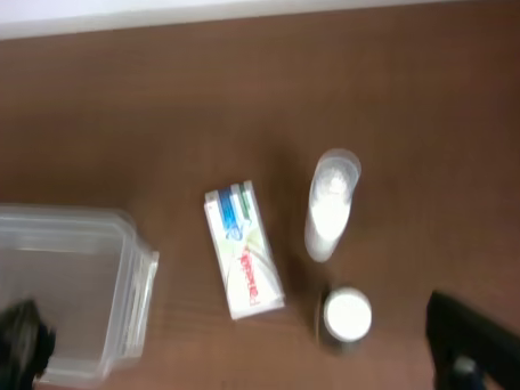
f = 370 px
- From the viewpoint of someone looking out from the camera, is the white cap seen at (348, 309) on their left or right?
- right
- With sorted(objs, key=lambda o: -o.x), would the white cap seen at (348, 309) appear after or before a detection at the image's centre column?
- before
